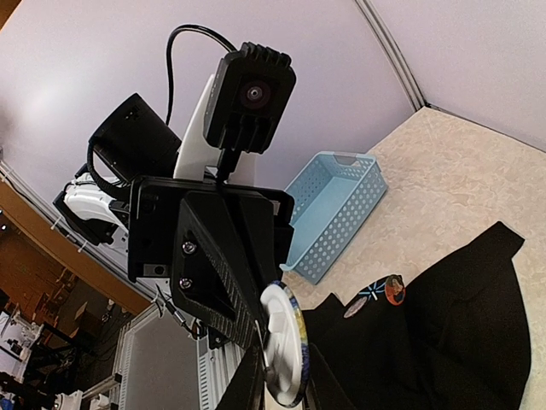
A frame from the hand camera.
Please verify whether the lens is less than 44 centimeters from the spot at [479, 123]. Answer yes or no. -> No.
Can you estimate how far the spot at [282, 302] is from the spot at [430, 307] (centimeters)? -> 36.3 centimeters.
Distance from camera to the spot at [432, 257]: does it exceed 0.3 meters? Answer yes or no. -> Yes.
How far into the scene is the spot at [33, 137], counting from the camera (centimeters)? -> 56.4 centimeters.
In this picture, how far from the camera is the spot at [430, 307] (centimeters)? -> 35.4 centimeters.
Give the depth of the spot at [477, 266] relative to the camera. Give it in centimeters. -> 35.3 centimeters.
